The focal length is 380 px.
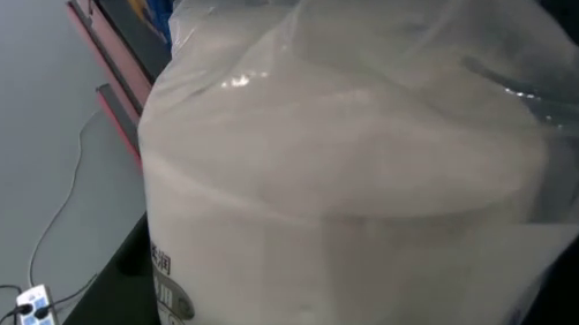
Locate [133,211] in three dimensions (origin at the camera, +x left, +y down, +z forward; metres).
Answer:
(0.582, 0.183, 1.371)

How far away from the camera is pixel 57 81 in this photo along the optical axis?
5.982 feet

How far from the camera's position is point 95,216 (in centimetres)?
138.2

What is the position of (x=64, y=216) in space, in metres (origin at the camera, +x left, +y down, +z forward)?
(0.865, 0.206, 1.403)

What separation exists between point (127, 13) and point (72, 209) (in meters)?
1.049

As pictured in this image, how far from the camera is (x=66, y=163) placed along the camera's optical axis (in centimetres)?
155.1

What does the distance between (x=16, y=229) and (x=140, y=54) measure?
1229 mm

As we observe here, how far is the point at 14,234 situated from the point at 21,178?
0.833ft

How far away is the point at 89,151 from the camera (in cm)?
156.9

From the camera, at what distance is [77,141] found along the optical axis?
1616mm

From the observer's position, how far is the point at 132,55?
0.571 metres

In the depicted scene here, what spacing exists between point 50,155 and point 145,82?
1323mm

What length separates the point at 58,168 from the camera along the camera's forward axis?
1.533m

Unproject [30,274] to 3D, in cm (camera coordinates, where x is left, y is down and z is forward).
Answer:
(92.8, 40.3, 129.8)

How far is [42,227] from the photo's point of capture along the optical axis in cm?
138.5

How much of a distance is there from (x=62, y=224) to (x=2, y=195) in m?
0.323

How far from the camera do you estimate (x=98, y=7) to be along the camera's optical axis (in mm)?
661
